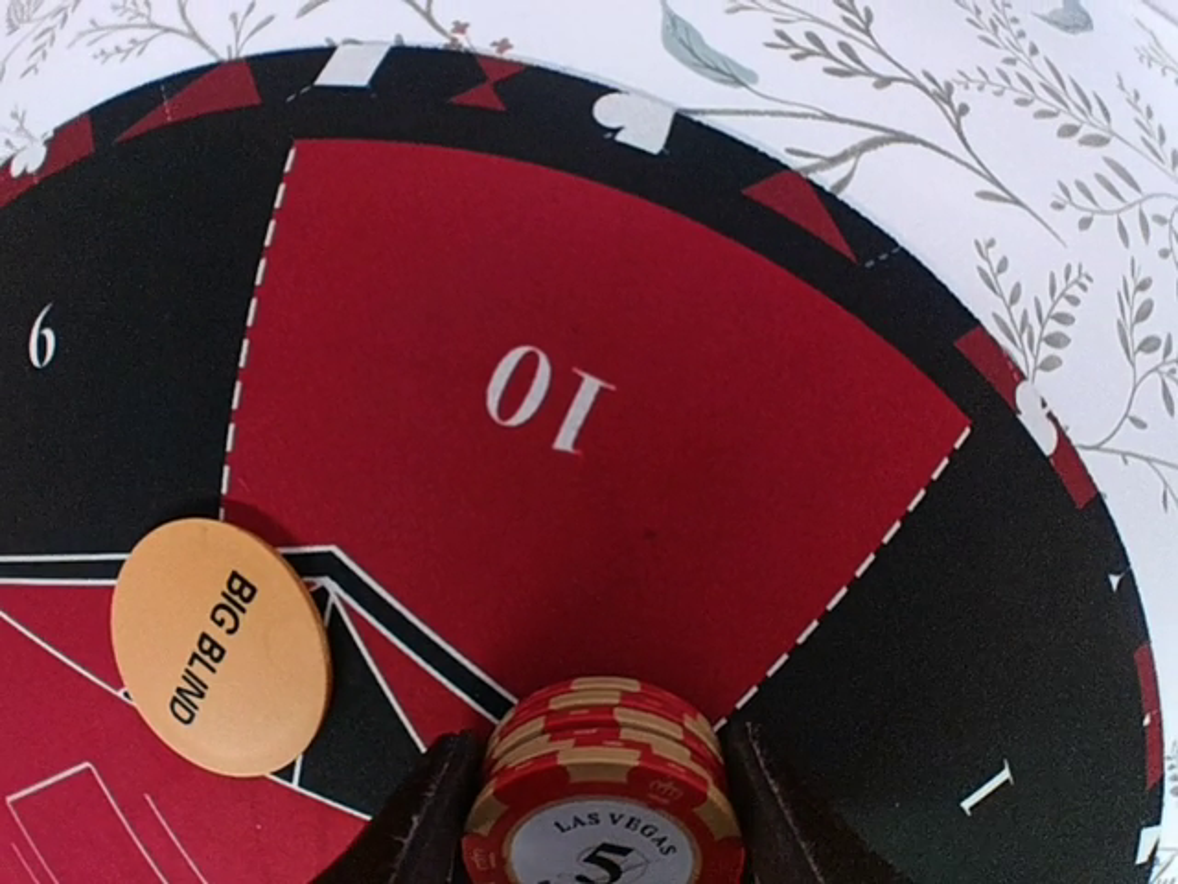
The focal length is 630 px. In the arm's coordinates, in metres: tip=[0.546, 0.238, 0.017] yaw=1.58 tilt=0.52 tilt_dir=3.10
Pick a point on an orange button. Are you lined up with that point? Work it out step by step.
Orange button: at (218, 636)
Where the gripper would land: (600, 759)
Error right in the picture ≈ -0.067 m
Error up in the picture ≈ 0.020 m
Picture right, in the arm's axes = (cos(yaw), sin(yaw)) = (cos(1.58), sin(1.58)) = (-0.009, 1.000)
Picture up, in the arm's axes = (-sin(yaw), cos(yaw)) = (-1.000, -0.009)
Move = error right × picture right + error up × picture up = -0.067 × (-0.009, 1.000) + 0.020 × (-1.000, -0.009) = (-0.019, -0.067) m
Target = tip + move = (0.546, 0.238) + (-0.019, -0.067) = (0.527, 0.171) m
Distance to move = √((-0.019)² + (-0.067)²) = 0.070 m
Lined up (within 0.02 m)? 0.070 ≥ 0.02, so no
